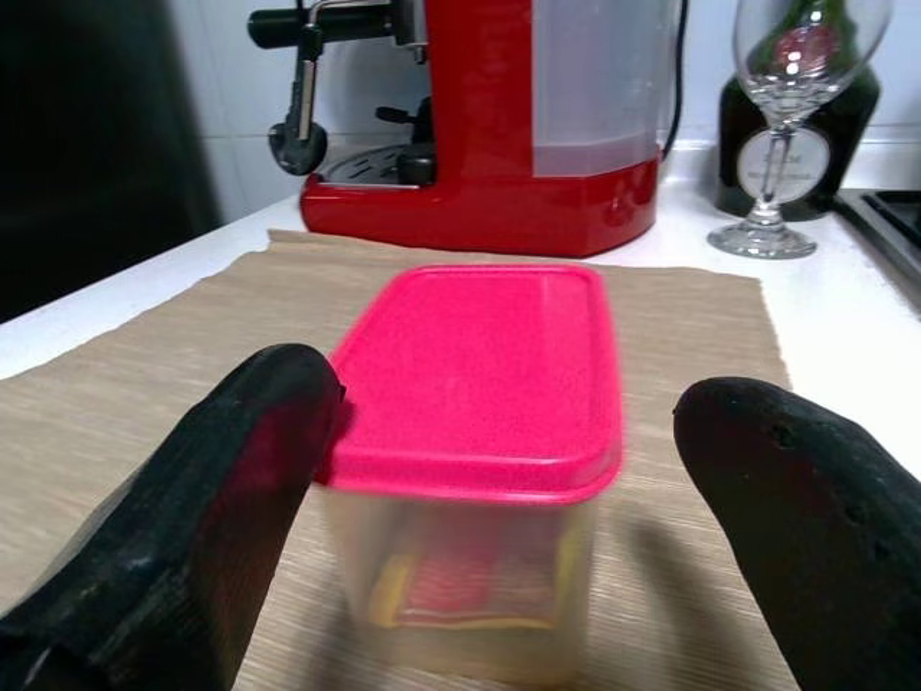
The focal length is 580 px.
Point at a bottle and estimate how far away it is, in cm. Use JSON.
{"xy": [826, 140], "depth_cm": 39.8}
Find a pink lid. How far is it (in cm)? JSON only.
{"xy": [478, 370], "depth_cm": 12.7}
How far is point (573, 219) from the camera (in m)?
0.376
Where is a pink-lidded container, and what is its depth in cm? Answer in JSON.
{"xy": [475, 457], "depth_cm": 10.1}
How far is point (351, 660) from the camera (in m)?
0.137
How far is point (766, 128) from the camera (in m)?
0.402
